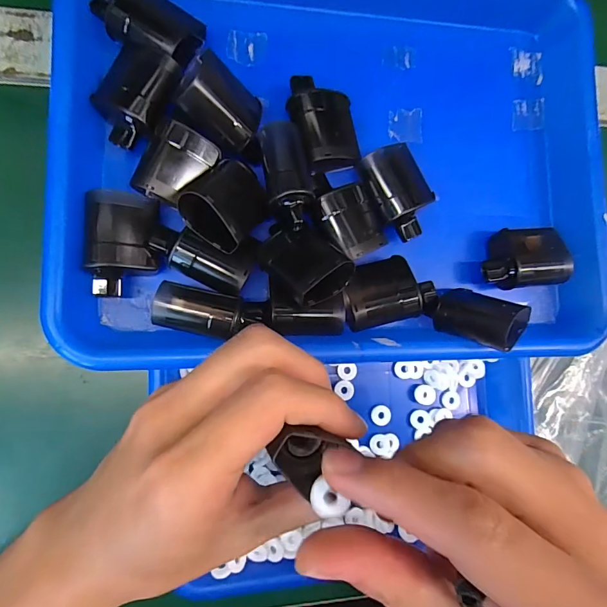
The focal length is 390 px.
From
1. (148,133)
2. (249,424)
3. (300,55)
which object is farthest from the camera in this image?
(300,55)

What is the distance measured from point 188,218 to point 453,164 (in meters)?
0.178

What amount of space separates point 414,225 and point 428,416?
133 mm

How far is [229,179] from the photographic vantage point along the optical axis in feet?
0.739

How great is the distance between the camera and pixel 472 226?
263 mm

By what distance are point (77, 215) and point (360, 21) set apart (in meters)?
0.221

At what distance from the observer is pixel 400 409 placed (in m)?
0.275

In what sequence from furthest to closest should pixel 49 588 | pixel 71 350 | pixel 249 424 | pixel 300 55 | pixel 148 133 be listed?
1. pixel 300 55
2. pixel 148 133
3. pixel 71 350
4. pixel 49 588
5. pixel 249 424

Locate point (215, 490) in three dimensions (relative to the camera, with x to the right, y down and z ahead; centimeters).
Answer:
(-2.7, 5.7, 12.0)

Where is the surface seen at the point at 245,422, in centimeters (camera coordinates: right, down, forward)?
(-1.8, 3.7, 12.3)

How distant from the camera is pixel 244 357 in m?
0.140

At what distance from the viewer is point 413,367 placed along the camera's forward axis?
27.6 cm

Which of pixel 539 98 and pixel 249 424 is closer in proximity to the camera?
pixel 249 424

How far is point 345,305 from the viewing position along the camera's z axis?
8.67 inches

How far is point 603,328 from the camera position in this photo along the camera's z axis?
24.3 centimetres

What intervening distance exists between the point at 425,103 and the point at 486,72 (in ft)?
0.176

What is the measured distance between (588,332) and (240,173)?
0.235 meters

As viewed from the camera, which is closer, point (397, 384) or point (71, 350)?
point (71, 350)

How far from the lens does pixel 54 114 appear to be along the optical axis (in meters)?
0.203

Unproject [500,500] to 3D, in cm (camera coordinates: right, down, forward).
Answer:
(5.7, 5.7, 11.4)

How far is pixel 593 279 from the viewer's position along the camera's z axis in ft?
0.820

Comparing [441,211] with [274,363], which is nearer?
[274,363]

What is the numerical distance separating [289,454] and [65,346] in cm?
13.0
